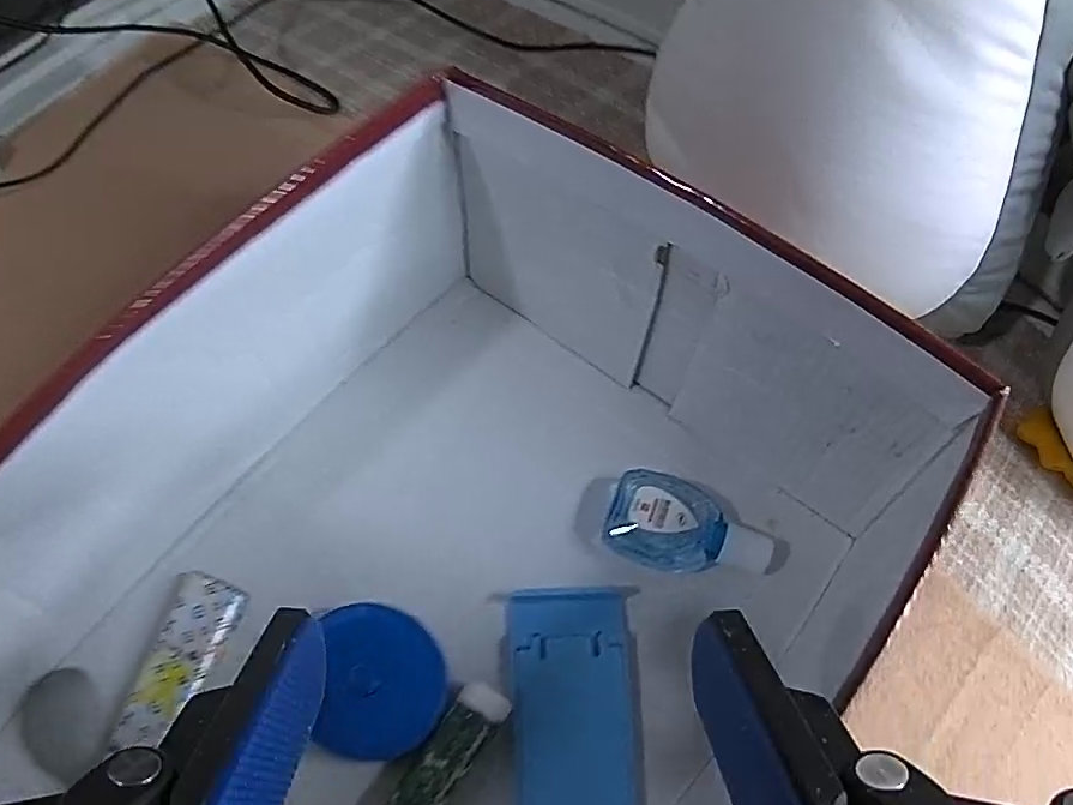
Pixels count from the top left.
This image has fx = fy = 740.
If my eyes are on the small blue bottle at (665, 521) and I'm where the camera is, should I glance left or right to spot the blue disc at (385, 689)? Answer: left
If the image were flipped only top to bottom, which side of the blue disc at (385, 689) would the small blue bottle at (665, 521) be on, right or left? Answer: right
